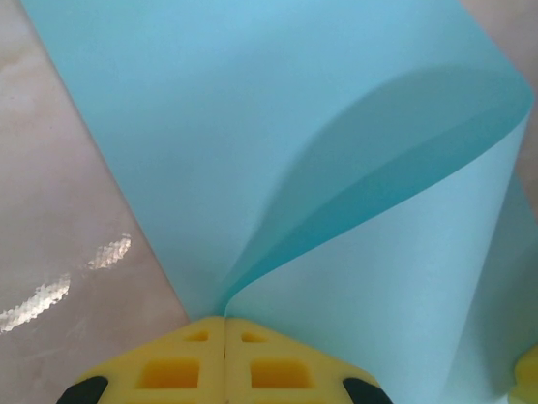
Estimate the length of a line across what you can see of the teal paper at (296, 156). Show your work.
Real span ~ 11.0 cm
Edge pixels: (67, 86), (497, 218)
Apparent span = sqrt((497 - 67)**2 + (218 - 86)**2) = 450 px
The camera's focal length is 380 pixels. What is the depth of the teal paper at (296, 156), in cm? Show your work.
Depth = focal length * real span / apparent span = 380 * 11.0 / 450 = 9.3 cm
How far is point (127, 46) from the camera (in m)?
0.088
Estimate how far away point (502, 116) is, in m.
0.099
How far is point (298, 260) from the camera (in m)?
0.090
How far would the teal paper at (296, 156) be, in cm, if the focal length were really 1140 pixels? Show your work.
Depth = focal length * real span / apparent span = 1140 * 11.0 / 450 = 27.9 cm
